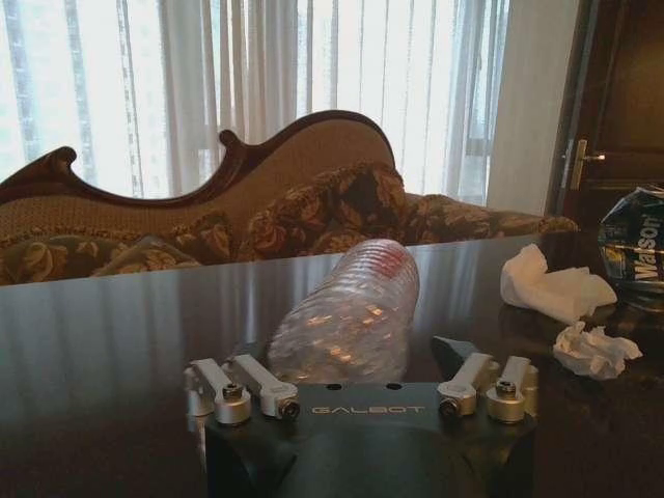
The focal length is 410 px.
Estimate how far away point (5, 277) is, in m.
1.113
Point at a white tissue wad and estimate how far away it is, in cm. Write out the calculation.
Location: (593, 355)
Edge pixels: (585, 375), (604, 335)
Span in pixels = √((604 - 585)² + (375 - 335)²) = 44 px
Real span ≈ 2.6 cm
Depth = focal length · real span / span in pixels = 410 · 2.6 / 44 = 24.2 cm
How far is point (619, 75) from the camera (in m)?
1.935
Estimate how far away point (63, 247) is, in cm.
119.3
